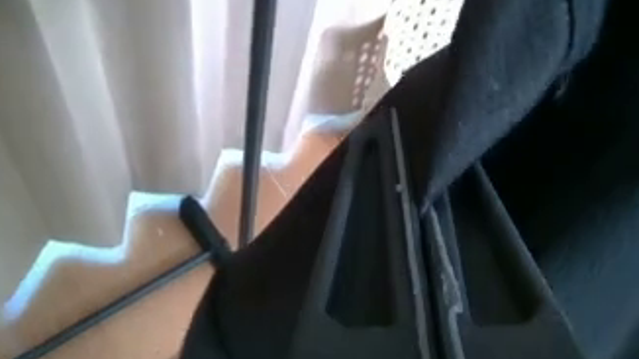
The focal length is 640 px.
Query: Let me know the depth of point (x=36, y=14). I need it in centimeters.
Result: 66.7
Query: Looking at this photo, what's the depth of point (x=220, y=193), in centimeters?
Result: 125.9
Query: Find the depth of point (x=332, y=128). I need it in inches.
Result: 53.2
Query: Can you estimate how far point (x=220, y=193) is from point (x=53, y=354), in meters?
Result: 0.400
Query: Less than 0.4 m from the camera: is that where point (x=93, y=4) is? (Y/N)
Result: N
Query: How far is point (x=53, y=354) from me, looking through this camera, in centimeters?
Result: 107.4
